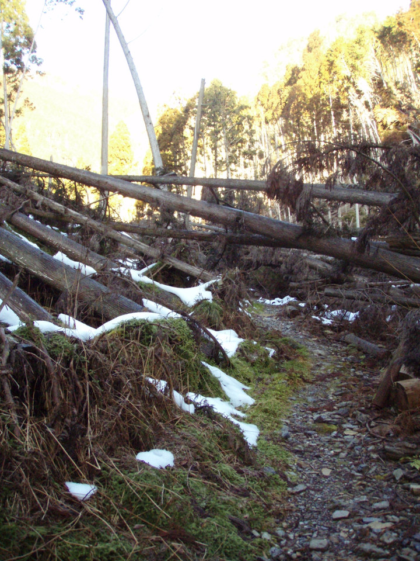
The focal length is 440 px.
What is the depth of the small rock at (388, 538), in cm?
251.0
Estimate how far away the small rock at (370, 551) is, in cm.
240.2
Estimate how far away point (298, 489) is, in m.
3.133
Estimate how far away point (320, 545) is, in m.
2.500
